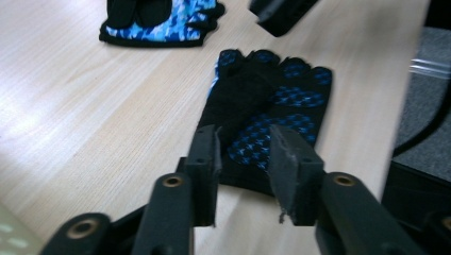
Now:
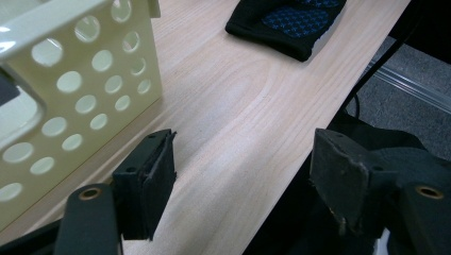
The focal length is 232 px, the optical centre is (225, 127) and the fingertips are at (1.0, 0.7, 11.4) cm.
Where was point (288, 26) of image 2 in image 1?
[263, 156]
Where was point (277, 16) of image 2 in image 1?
[246, 140]
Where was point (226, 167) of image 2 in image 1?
out of view
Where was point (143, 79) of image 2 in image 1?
out of view
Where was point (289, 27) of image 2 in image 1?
[265, 156]
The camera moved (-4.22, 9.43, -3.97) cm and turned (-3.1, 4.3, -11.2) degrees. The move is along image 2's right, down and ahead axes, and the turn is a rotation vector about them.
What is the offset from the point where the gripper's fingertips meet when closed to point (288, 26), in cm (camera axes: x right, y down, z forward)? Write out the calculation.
In image 1: (263, 156)
Lens distortion: small
Without the rotation = (263, 156) rotated by (3.1, -4.3, 11.2) degrees = (240, 148)
Shift in y = 148 - 26 = 122 px
Pixels from centre = 148 - 127 = 21 px
Depth = (focal length · move down - pixels from centre · move ahead) / shift = (232 · 9.43 - 21 · (-3.97)) / 122 = (2187.76 - (-83.37)) / 122 = 2271.13 / 122 = 18.6 cm
Right of the camera = (x - centre x) · depth / focal length = (288 - 225) · 18.6 / 232 = 5.1 cm
Down from the camera = (y - centre y) · depth / focal length = (26 - 127) · 18.6 / 232 = -8.1 cm
Offset = (right, down, depth) - fingertips = (5.1, -8.1, 18.6) - (1.0, 0.7, 11.4) = (4.1, -8.8, 7.2) cm
Would closing now pinch that exact spot? no
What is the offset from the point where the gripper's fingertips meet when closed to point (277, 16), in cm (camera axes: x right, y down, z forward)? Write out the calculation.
In image 1: (246, 140)
Lens distortion: small
Without the rotation = (246, 140) rotated by (3.1, -4.3, 11.2) degrees = (227, 130)
Shift in y = 130 - 16 = 114 px
Pixels from centre = 130 - 127 = 3 px
Depth = (focal length · move down - pixels from centre · move ahead) / shift = (232 · 9.43 - 3 · (-3.97)) / 114 = (2187.76 - (-11.91)) / 114 = 2199.67 / 114 = 19.3 cm
Right of the camera = (x - centre x) · depth / focal length = (277 - 225) · 19.3 / 232 = 4.3 cm
Down from the camera = (y - centre y) · depth / focal length = (16 - 127) · 19.3 / 232 = -9.2 cm
Offset = (right, down, depth) - fingertips = (4.3, -9.2, 19.3) - (1.0, 0.7, 11.4) = (3.3, -9.9, 7.9) cm
Would closing now pinch that exact spot? no
